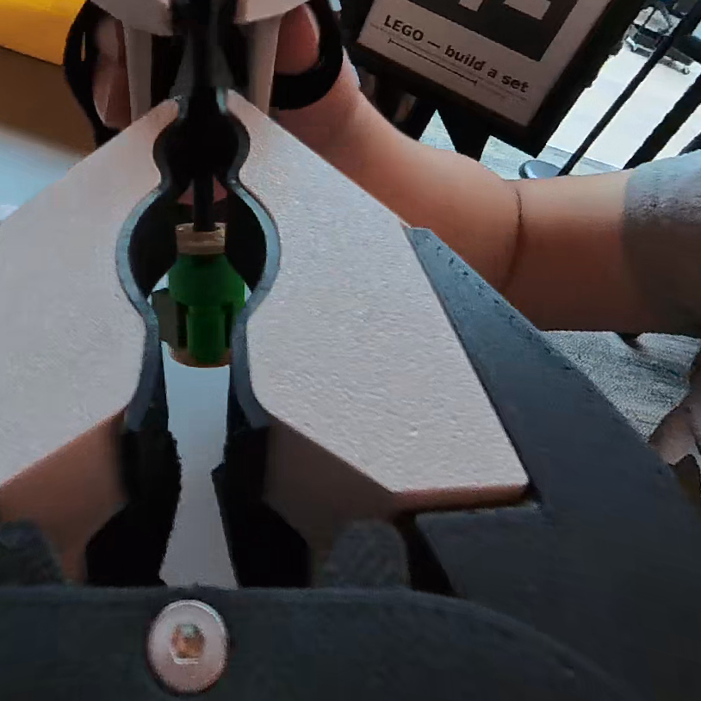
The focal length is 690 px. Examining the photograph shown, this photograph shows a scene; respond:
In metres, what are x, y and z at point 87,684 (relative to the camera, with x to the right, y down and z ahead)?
(-0.019, 0.022, 0.053)

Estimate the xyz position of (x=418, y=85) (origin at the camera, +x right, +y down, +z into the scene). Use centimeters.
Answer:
(7.6, -28.8, 73.1)

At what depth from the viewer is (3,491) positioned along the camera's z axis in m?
0.065

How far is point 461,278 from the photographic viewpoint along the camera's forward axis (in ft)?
0.304

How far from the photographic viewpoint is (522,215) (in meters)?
0.463

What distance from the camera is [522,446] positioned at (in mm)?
77

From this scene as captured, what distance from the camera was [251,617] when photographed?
2.30 inches

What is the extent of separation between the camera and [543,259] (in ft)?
1.516

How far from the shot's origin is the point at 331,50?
24.3 cm

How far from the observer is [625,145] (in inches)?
112.35

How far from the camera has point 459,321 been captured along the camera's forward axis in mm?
88

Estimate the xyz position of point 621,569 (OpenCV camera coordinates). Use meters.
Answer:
(0.021, 0.016, 0.071)
